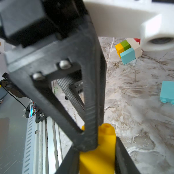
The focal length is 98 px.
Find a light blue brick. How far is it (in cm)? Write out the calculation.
Location: (170, 91)
Edges: (169, 102), (171, 81)
Span in the image = √((171 − 169)² + (102 − 81)²) = 21 px
True span ≈ 4.2 cm
Depth = focal length × true span / span in the image = 98 × 4.2 / 21 = 19.6 cm
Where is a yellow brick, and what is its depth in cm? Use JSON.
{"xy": [100, 157], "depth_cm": 7.5}
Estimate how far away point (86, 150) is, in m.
0.07
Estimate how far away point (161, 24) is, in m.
0.07
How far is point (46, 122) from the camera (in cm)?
32.3
